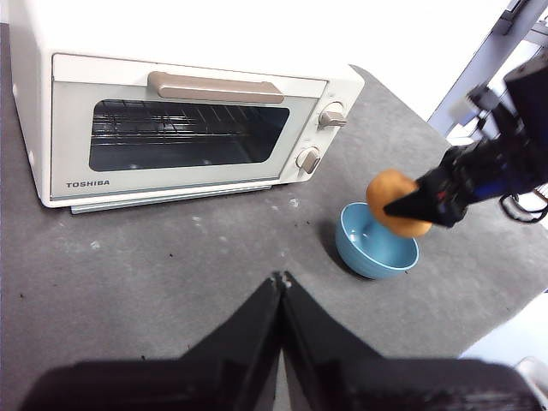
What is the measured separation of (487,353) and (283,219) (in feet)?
1.094

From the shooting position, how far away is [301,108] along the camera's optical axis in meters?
0.478

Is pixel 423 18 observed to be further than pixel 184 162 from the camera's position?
Yes

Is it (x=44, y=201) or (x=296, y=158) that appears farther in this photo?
(x=296, y=158)

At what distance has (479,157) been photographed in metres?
0.410

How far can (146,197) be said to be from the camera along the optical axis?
46.0cm

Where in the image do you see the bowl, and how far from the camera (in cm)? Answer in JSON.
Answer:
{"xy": [376, 250], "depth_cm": 57.4}

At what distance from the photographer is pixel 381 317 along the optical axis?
0.507 m

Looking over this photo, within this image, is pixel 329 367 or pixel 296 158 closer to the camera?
pixel 329 367

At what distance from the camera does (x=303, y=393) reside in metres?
0.084

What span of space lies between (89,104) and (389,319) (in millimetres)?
423

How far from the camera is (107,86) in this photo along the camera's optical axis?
0.335 metres

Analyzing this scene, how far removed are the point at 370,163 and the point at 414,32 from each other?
2.346 feet

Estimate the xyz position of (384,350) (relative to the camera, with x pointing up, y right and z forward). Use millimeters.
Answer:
(-175, 126, 471)

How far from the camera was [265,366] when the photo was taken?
0.092 metres

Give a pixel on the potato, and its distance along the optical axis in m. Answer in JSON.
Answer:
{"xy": [384, 188], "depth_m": 0.485}

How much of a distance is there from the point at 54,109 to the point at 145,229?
174 mm

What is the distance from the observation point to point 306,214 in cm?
59.5

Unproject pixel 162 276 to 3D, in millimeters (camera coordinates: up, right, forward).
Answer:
(-77, -129, 425)
